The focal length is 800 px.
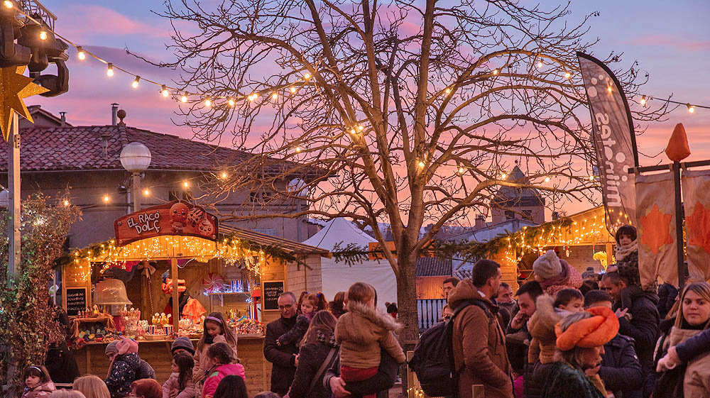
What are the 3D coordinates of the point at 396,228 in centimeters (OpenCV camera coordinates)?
(65, 46, 1251)

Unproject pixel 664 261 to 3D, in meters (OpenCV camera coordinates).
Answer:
(2.29, 0.46, 5.91)

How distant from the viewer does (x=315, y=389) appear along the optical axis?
6230 millimetres

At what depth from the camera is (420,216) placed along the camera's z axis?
1268 cm

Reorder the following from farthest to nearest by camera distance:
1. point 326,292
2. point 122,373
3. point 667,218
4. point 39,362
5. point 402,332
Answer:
point 326,292, point 402,332, point 39,362, point 122,373, point 667,218

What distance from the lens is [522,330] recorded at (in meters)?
5.66

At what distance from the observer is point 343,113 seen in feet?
39.6

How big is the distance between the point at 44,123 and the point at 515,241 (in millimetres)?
21158

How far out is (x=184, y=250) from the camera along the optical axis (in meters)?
13.8

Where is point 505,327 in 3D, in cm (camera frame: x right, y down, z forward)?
(138, 118, 730)

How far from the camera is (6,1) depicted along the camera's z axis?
7359mm

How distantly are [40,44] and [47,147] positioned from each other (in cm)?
1716

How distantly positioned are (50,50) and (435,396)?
5769 mm

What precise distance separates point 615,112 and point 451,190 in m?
5.49

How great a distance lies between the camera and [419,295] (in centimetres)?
2912

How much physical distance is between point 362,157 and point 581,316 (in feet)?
27.1

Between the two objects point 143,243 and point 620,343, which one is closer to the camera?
point 620,343

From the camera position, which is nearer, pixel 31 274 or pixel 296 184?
pixel 31 274

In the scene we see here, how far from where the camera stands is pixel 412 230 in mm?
12672

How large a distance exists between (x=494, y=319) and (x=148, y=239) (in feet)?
31.7

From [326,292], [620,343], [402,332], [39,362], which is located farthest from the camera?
[326,292]

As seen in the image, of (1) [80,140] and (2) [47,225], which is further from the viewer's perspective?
(1) [80,140]

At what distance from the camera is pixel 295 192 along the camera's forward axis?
455 inches
